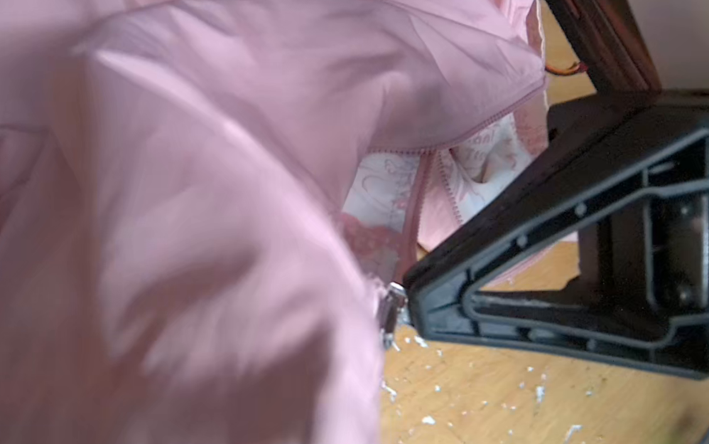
Operator: Is point (639, 181) farther from the camera than point (297, 45)? Reply YES or NO.
Robot: NO
Operator: Find the real distance, not the image one, between point (297, 45) and point (585, 223). Answer in a sentence.
Robot: The direct distance between point (297, 45) and point (585, 223) works out to 167 mm.
Operator: Is point (408, 120) nearer to the camera than point (585, 223), or the other way round? Answer in a sentence.
Robot: Between point (585, 223) and point (408, 120), the lens is nearest to point (585, 223).
Operator: What distance separates point (639, 181) from point (296, 57)? Answer in a sentence.
Robot: The distance separating point (639, 181) and point (296, 57) is roughly 165 mm.
Operator: Is point (17, 27) less than 520 mm from the camera? Reply YES or NO.
Robot: YES
Operator: depth of point (296, 57)
Answer in a sentence.
Robot: Measured from the camera, point (296, 57) is 237 mm away.
